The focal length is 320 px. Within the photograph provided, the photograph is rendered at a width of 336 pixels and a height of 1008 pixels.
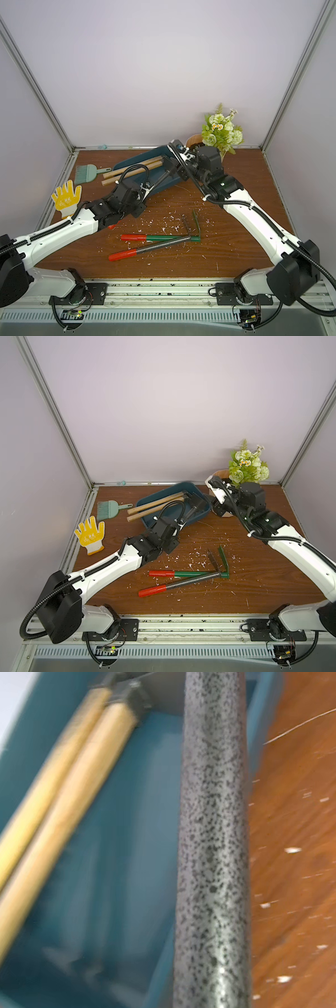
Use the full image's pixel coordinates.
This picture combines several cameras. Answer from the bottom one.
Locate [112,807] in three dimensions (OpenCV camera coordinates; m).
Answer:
(-0.054, -0.029, 0.339)

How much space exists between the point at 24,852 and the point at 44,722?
0.137m

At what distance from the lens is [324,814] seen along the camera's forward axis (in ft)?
0.786

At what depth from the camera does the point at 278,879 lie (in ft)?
0.780

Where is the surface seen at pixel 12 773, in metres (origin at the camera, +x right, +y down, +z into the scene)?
(-0.152, -0.060, 0.345)

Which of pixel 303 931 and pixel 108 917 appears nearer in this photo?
pixel 303 931

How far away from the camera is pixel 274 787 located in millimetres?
266

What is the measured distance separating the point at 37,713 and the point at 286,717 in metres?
0.250

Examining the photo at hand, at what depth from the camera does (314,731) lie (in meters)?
0.268

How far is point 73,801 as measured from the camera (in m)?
0.302

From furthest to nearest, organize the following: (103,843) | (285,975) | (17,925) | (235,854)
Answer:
1. (103,843)
2. (17,925)
3. (285,975)
4. (235,854)

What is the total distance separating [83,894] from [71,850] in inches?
1.95

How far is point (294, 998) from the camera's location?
0.672 feet

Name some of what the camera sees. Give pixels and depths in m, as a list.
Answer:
- small hoe (212,828): 0.092 m

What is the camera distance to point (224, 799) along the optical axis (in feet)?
0.316

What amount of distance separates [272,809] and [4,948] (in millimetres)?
239

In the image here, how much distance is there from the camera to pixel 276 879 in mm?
239

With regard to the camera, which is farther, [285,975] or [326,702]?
[326,702]
